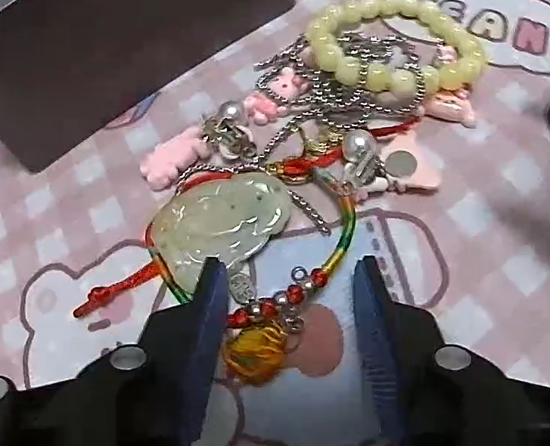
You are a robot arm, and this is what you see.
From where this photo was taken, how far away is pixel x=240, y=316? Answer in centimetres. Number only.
12.7
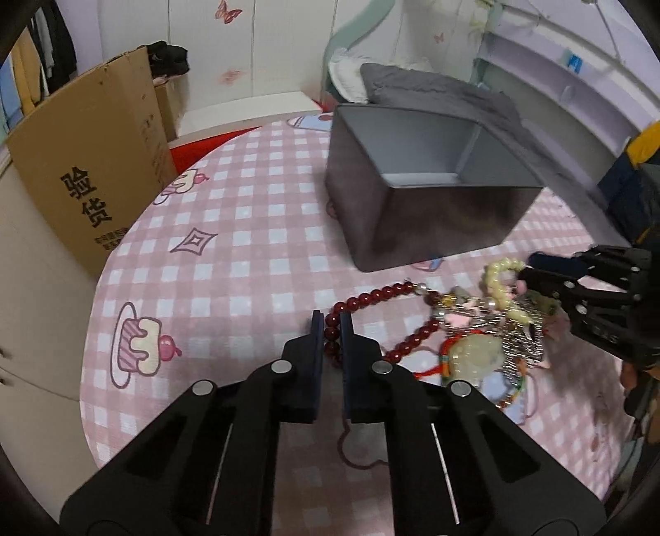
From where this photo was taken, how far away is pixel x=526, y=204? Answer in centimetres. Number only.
14.3
